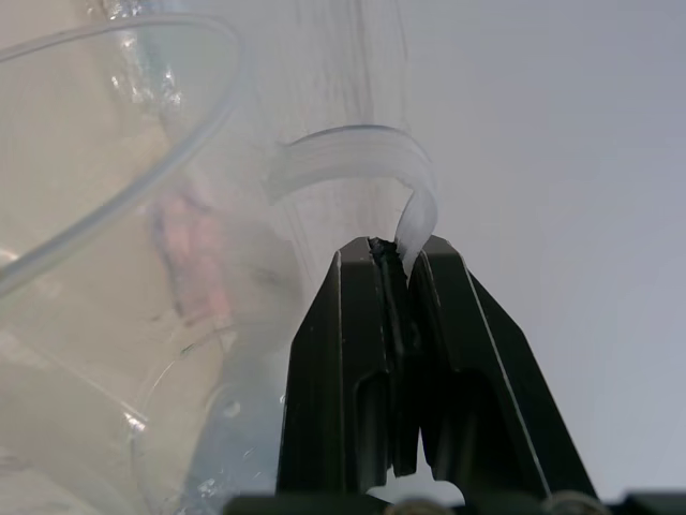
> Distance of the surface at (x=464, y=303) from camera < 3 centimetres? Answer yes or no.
No.
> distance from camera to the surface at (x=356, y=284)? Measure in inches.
Looks like 2.6 inches.
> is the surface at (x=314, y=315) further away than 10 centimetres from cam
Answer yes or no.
No.
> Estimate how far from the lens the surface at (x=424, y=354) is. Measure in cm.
The depth is 6.1 centimetres.
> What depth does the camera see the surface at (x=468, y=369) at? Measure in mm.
Roughly 55 millimetres from the viewpoint.
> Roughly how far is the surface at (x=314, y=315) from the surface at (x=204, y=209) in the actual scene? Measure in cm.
I'd say 8.8 centimetres.
